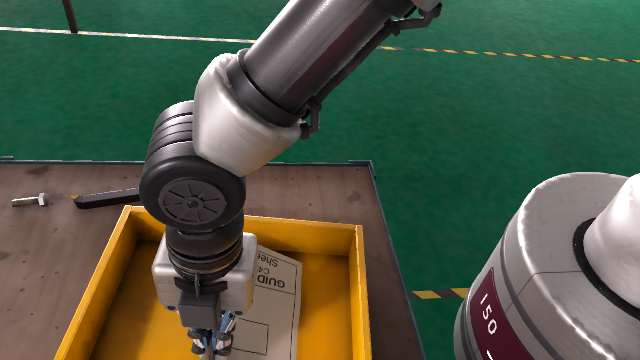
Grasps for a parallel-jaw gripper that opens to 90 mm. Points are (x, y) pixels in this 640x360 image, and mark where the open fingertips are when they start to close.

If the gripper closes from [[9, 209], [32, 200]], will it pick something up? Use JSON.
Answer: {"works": false, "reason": "finger_hits_object"}

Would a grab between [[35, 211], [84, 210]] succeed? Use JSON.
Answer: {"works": false, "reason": "misses"}

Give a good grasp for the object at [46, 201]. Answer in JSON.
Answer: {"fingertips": [[28, 218], [41, 190]]}

